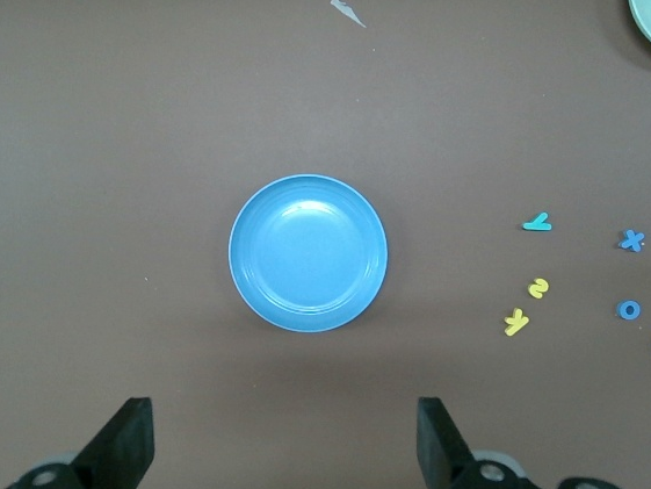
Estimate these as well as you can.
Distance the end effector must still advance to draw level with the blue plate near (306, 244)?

41.4 centimeters

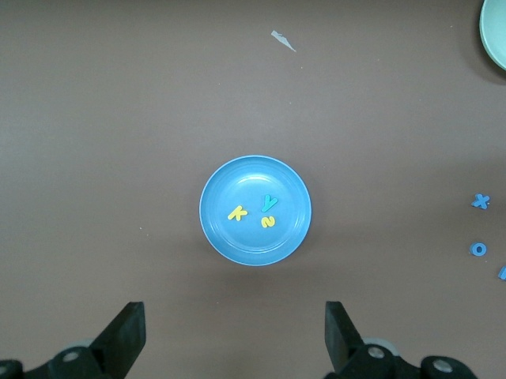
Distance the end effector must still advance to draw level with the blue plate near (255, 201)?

39.5 centimeters

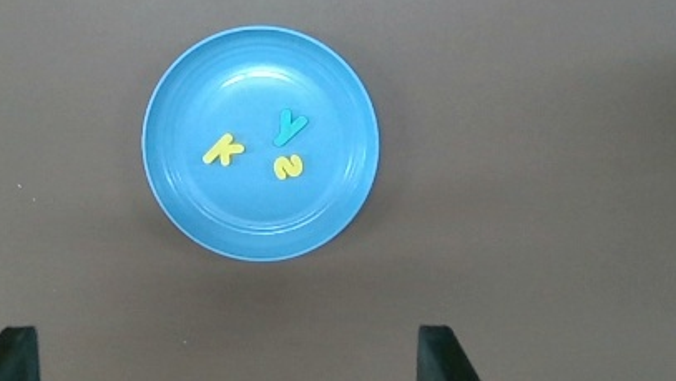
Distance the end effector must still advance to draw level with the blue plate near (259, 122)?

39.0 centimeters

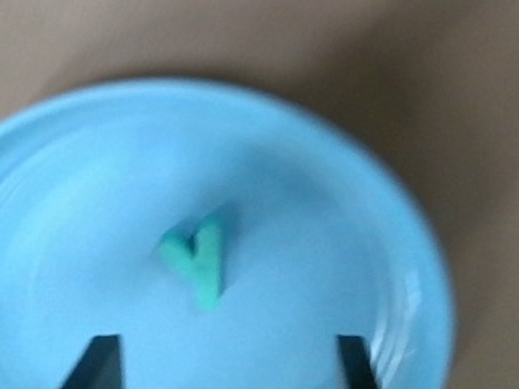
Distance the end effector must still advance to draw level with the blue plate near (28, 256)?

6.4 centimeters

